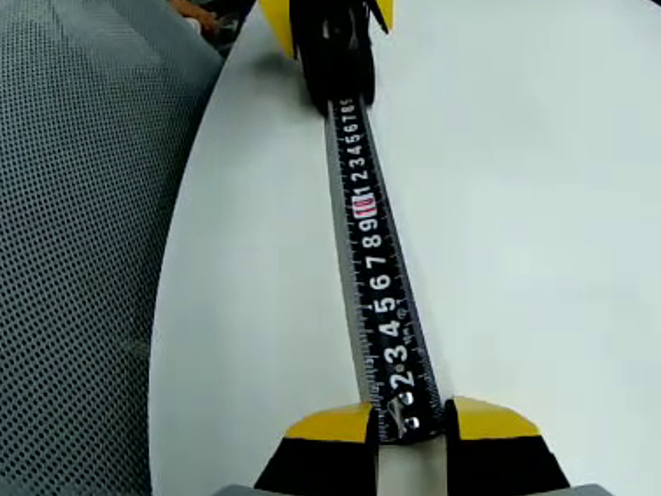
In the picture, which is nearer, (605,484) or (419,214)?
(605,484)

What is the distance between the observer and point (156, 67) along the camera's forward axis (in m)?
0.27

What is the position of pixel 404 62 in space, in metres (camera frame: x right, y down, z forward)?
(0.052, -0.142, 0.256)

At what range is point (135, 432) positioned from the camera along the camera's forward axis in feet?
0.52

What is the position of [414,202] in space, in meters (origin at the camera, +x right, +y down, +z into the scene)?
(0.041, -0.022, 0.180)

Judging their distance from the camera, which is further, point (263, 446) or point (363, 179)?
point (363, 179)

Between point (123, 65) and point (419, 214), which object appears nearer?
point (419, 214)

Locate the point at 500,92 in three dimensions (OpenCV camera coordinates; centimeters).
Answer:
(11.1, -10.5, 21.5)

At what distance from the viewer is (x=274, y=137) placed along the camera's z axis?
0.765 ft

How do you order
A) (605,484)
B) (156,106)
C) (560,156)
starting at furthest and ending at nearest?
(156,106)
(560,156)
(605,484)

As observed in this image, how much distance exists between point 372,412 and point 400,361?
1.15 inches

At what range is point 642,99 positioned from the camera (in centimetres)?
18.7

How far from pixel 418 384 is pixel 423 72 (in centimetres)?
21.6

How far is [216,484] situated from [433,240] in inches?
5.73

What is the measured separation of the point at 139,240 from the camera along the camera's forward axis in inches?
8.62

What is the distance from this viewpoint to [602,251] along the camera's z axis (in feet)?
0.46

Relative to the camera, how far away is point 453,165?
18.7cm

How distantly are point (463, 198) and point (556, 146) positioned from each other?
0.235ft

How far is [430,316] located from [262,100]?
0.669ft

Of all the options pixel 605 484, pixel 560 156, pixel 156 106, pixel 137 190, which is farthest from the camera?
pixel 156 106

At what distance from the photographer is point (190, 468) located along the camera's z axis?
13.3cm

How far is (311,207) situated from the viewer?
0.19 meters
